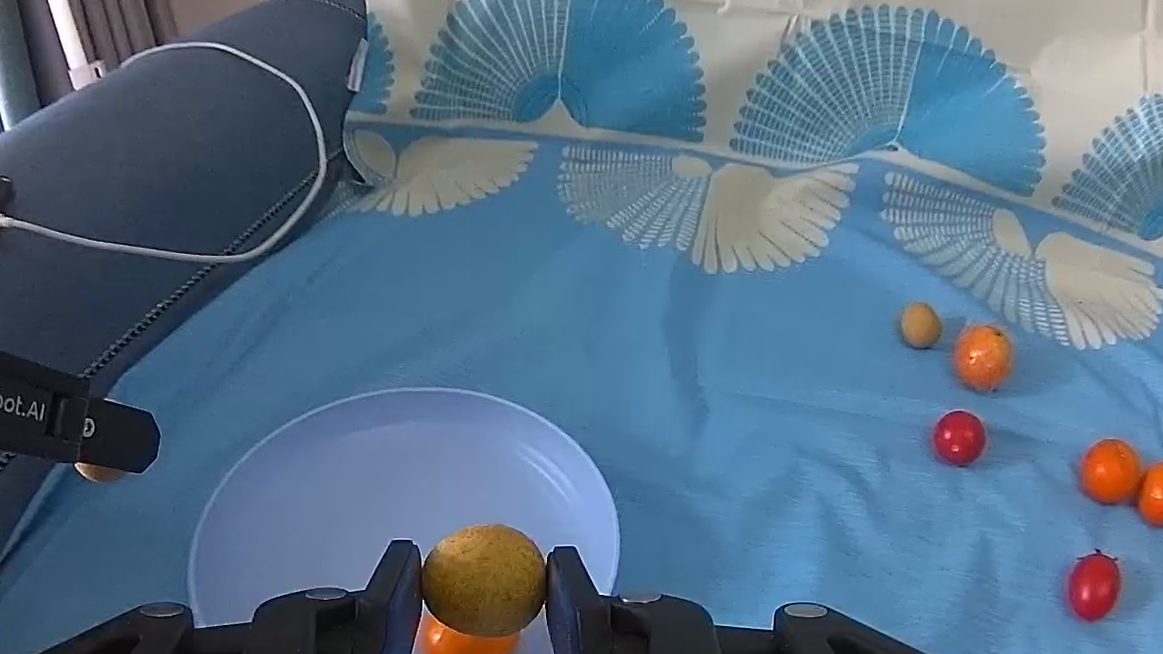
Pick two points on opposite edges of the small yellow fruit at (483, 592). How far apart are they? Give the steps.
Physical span: about 2.0 cm
Edges: (483, 526), (483, 637)
Apparent span = 637 - 526 = 111 px
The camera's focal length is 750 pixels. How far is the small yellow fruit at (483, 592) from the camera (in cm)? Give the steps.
Depth = focal length * physical span / apparent span = 750 * 2.0 / 111 = 13.5 cm
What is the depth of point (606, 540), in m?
0.322
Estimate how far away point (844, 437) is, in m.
0.376
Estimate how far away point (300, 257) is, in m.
0.556
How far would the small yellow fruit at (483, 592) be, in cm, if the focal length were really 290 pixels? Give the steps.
Depth = focal length * physical span / apparent span = 290 * 2.0 / 111 = 5.2 cm
